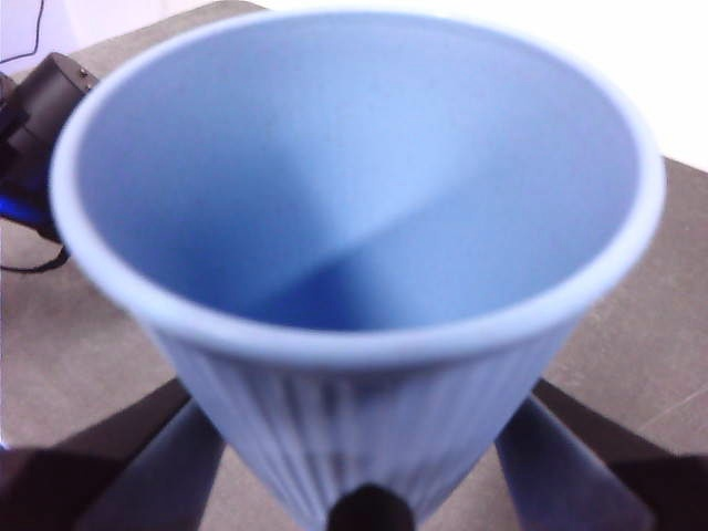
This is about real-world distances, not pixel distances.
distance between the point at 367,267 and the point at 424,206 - 2.4 centimetres
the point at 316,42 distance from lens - 9.7 centimetres
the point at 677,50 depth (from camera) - 63.1 centimetres
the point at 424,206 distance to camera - 11.4 centimetres
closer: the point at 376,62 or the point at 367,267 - The point at 376,62
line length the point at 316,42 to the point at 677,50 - 71.0 centimetres
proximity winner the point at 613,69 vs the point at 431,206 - The point at 431,206
